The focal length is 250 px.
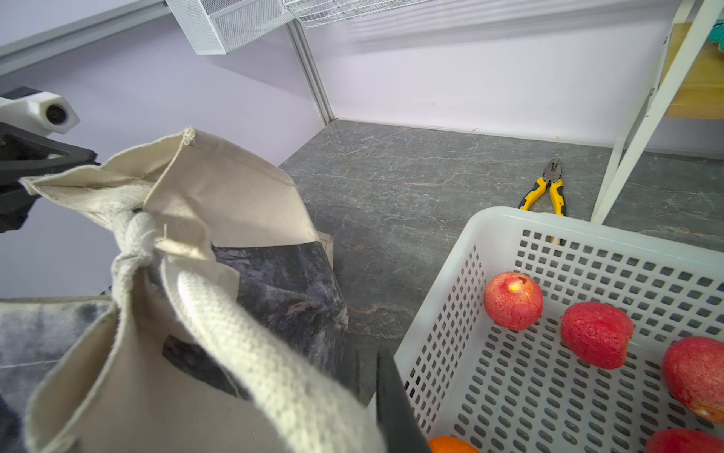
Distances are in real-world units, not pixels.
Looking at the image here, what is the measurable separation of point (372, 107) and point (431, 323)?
660 millimetres

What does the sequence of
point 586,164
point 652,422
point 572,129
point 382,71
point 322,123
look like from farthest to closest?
point 322,123 > point 382,71 > point 572,129 > point 586,164 > point 652,422

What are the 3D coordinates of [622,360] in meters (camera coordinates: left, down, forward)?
(-0.223, 0.116, 0.220)

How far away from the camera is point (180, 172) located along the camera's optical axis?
167mm

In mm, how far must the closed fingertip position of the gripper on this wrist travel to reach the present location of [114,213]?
158

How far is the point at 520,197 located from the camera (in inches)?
16.59

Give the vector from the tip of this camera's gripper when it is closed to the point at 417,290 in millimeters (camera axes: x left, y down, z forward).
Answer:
(-74, 46, 269)

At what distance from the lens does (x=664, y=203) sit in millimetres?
347

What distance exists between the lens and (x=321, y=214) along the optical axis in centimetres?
53.8

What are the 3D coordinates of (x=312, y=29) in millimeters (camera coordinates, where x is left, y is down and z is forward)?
(152, -498, 715)

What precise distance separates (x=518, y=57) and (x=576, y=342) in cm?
45.9

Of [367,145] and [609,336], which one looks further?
[367,145]

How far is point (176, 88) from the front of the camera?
0.568 meters

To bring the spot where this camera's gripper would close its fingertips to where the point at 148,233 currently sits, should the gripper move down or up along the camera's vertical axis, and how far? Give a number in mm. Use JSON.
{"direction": "up", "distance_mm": 43}

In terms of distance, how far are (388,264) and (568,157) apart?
365 mm

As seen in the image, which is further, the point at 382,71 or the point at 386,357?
the point at 382,71

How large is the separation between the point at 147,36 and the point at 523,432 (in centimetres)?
84.0

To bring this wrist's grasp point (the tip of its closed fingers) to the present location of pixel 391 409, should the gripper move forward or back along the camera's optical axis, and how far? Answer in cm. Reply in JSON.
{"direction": "back", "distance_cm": 2.9}

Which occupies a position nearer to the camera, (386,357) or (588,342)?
(386,357)

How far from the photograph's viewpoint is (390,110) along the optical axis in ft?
2.366

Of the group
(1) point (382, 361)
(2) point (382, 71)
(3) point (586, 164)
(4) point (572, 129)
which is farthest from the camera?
(2) point (382, 71)

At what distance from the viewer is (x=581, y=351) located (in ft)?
0.772

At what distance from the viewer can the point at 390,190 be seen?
527 millimetres

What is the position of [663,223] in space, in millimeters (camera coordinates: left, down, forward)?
(-386, 7, 329)

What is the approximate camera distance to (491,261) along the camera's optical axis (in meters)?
0.300

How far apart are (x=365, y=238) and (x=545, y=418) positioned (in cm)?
31.3

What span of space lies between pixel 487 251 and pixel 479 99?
0.401 m
